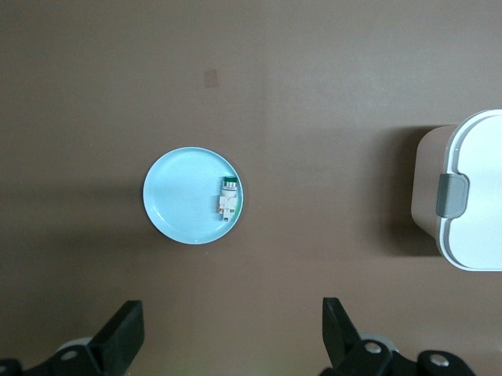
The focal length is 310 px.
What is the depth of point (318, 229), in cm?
59.6
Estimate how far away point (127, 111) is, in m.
0.55
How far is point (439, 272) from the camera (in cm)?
61.7
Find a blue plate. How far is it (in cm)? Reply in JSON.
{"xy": [182, 188], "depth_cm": 57.6}
